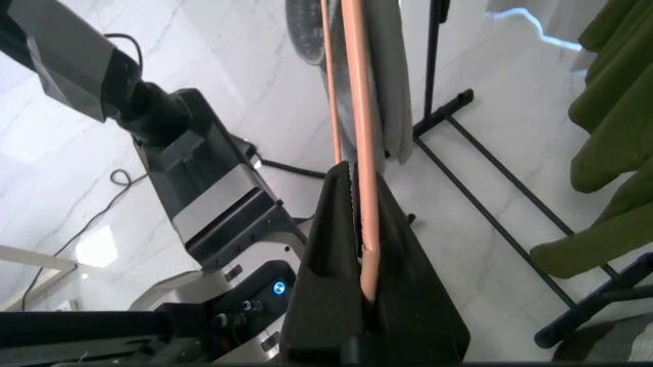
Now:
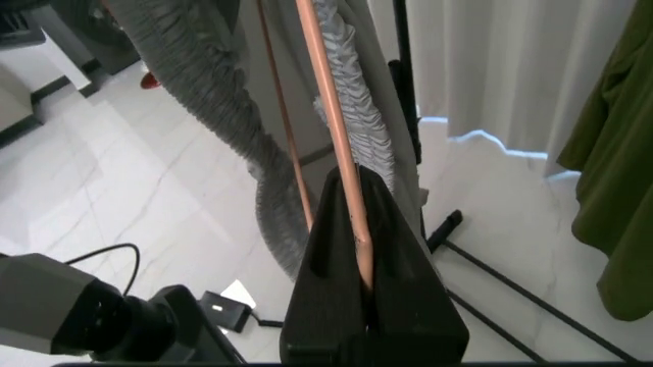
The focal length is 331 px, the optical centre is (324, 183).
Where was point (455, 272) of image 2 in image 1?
[451, 147]
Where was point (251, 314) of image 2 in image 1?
[255, 153]
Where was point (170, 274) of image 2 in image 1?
hidden
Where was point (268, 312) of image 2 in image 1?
[271, 154]
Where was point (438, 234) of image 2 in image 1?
[443, 110]
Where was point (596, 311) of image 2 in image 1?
[564, 199]
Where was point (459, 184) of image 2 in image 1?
[481, 64]
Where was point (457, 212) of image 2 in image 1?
[470, 91]
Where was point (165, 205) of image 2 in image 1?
[179, 41]
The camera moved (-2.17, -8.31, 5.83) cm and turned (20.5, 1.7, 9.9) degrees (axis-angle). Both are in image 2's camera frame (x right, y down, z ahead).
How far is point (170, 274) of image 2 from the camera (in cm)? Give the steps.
In image 1: hidden, so can't triangulate
Depth ≈ 145.2 cm
